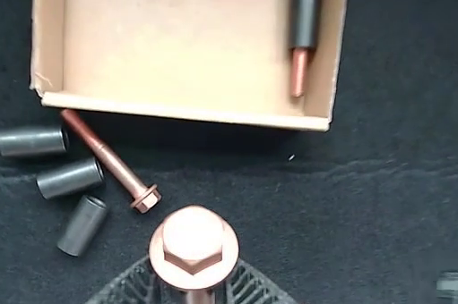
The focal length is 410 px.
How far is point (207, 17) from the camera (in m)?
0.230
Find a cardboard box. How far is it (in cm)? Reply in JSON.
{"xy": [174, 48], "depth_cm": 23.0}
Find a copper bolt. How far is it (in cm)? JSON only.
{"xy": [193, 246], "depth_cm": 9.9}
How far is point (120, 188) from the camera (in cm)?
24.2
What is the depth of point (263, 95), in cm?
24.0
